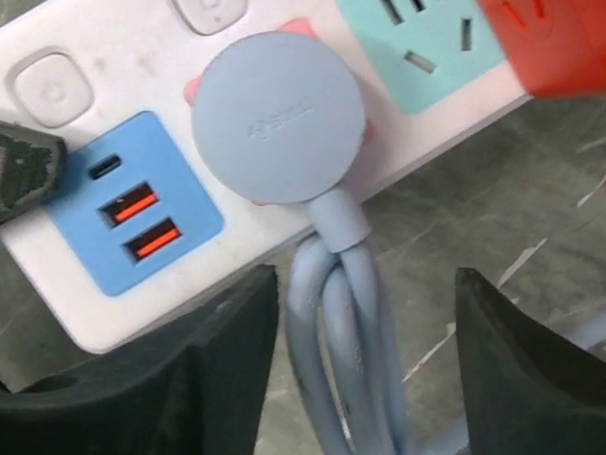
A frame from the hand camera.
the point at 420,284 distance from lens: 8.6 inches
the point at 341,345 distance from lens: 5.3 inches
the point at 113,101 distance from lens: 5.5 inches
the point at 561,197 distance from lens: 7.8 inches
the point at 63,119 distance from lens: 5.5 inches
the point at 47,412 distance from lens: 2.1 inches
